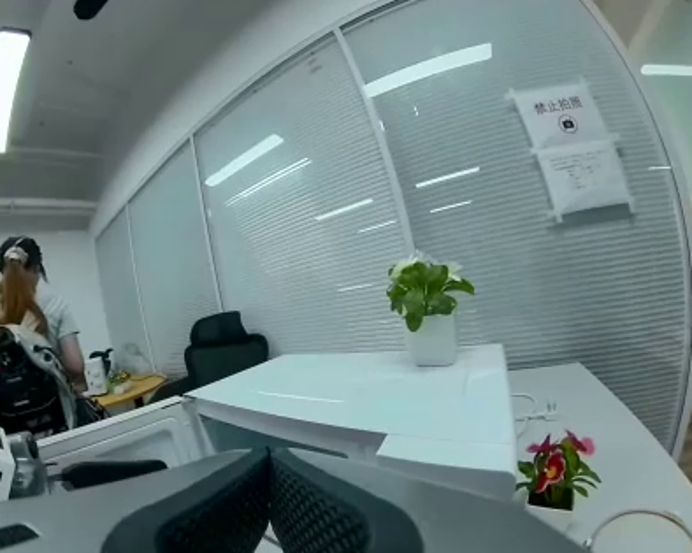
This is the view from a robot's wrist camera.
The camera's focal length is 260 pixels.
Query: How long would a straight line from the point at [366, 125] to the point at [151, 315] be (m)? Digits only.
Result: 2.15
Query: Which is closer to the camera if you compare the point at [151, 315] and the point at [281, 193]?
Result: point at [281, 193]
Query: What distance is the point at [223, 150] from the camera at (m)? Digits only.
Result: 1.48
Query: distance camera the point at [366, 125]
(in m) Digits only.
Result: 1.15
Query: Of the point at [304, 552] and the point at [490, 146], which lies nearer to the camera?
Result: point at [304, 552]
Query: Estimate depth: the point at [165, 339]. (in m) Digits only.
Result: 1.80
